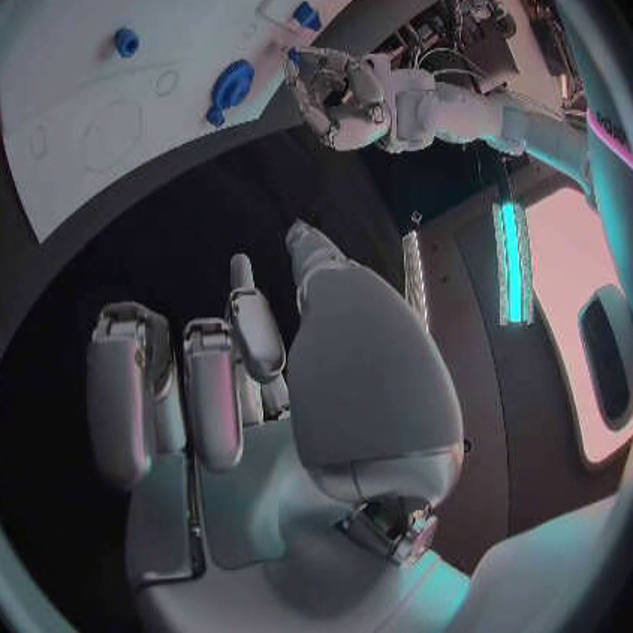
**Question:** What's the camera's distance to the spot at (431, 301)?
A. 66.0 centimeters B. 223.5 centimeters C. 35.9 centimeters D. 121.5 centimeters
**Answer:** B

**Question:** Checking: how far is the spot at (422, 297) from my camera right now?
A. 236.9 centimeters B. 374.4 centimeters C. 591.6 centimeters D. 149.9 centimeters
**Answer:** A

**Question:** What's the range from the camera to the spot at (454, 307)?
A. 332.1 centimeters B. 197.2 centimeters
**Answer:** B

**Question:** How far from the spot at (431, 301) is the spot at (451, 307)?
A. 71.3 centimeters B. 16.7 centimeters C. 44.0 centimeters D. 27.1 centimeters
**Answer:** D

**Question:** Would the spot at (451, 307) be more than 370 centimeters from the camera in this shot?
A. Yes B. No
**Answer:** B

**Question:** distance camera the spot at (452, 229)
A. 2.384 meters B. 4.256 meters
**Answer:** A

